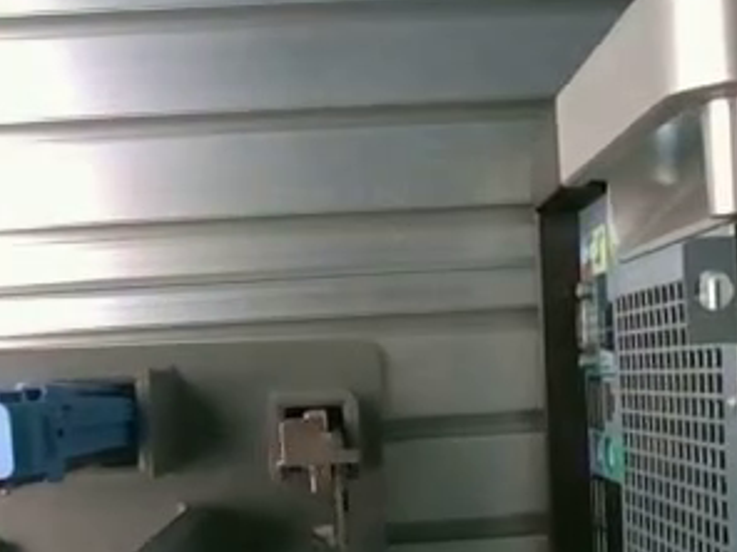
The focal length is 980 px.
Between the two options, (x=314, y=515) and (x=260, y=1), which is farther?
(x=260, y=1)

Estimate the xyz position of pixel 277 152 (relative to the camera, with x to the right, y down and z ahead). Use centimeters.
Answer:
(-3.4, -4.5, 38.0)

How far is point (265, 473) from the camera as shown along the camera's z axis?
0.36 m

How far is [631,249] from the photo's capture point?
0.30 m

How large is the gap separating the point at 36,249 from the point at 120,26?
0.09 m

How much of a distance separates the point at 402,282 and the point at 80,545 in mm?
156

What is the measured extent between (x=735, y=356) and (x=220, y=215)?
211 millimetres

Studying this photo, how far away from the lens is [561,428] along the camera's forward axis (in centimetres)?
35.3

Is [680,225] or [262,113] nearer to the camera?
[680,225]

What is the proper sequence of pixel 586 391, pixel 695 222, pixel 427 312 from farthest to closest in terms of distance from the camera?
pixel 427 312 > pixel 586 391 > pixel 695 222

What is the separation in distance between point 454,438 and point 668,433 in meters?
0.11

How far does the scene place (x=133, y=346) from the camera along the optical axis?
367 mm

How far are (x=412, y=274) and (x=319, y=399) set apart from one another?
0.07 metres

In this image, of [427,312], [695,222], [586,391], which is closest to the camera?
[695,222]

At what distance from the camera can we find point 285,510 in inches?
14.24

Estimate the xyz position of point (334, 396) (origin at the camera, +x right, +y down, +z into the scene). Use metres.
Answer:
(-0.011, 0.041, 0.330)

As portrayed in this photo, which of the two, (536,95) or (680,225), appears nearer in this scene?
(680,225)

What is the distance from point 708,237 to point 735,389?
0.116ft

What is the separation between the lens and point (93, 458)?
28.3 cm

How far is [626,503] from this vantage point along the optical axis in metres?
0.31

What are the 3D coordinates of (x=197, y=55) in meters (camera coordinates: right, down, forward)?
(-0.064, -0.082, 0.383)

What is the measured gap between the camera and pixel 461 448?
370 mm

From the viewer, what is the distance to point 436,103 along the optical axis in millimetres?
383
